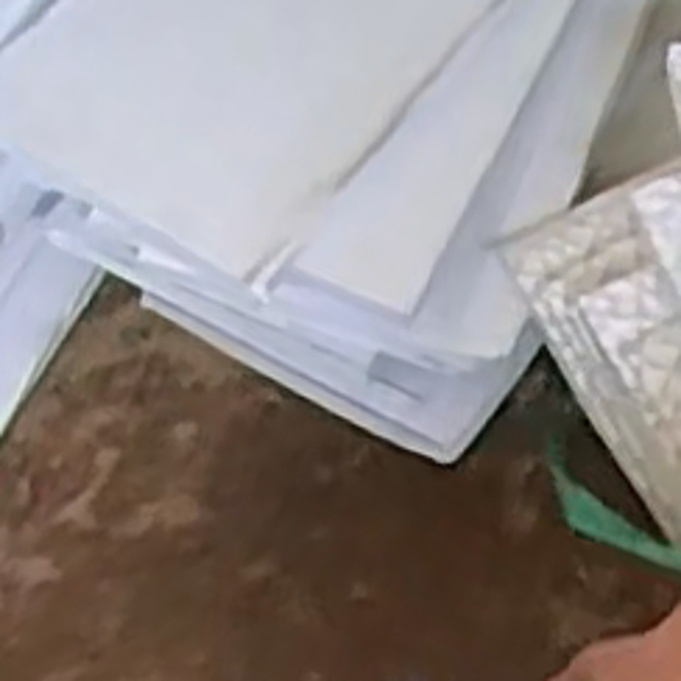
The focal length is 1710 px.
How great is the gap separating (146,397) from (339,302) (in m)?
0.117

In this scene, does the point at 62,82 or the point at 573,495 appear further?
the point at 62,82

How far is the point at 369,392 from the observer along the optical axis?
611 mm

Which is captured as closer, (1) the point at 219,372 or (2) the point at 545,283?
(2) the point at 545,283

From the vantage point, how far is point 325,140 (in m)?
0.642

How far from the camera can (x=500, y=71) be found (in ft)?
1.942

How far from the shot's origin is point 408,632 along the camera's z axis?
592 mm

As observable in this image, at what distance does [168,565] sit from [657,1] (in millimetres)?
293

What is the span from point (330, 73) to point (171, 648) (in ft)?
0.702

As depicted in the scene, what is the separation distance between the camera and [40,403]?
670 millimetres

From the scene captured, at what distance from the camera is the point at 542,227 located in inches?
23.13

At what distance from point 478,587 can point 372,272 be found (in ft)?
0.386

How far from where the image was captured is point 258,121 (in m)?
0.640

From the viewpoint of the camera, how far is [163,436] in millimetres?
654

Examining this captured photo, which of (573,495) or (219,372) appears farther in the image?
(219,372)

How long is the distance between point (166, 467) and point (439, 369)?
118 millimetres

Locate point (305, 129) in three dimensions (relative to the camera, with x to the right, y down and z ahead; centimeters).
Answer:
(-1.3, -7.9, 64.1)

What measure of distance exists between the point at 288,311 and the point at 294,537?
8.4cm

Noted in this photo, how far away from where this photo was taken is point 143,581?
62.4 cm

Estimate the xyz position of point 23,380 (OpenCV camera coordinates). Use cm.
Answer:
(-11.7, 1.4, 65.4)

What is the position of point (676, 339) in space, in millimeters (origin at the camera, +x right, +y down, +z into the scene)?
(103, 0, 525)
